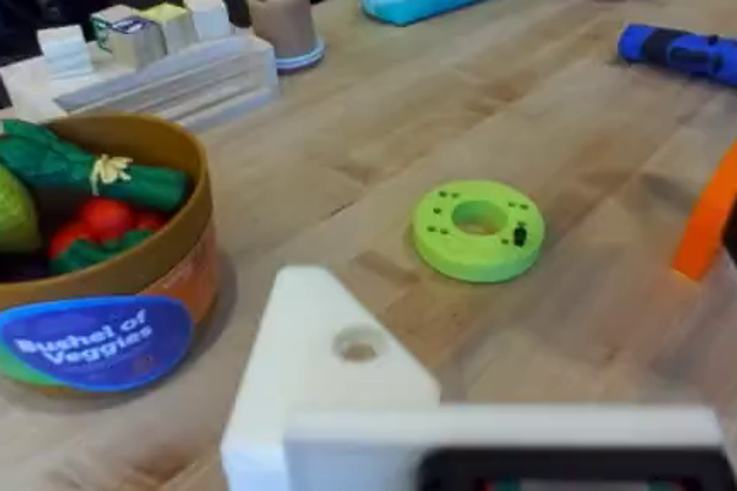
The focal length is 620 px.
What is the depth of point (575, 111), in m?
0.577
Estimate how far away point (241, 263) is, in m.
0.403
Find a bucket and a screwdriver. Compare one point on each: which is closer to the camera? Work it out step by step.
Bucket: pixel (74, 295), depth ~ 26.2 cm
Screwdriver: pixel (727, 58), depth ~ 60.4 cm
Depths: 26.2 < 60.4
Closer to the camera: bucket
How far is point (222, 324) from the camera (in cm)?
36.3
